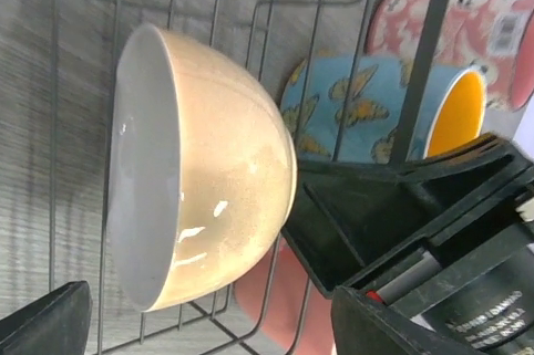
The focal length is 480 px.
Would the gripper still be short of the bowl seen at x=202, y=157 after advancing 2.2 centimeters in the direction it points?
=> Yes.
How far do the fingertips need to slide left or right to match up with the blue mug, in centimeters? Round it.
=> right: 11
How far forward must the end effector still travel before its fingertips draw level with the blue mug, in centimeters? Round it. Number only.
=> 17
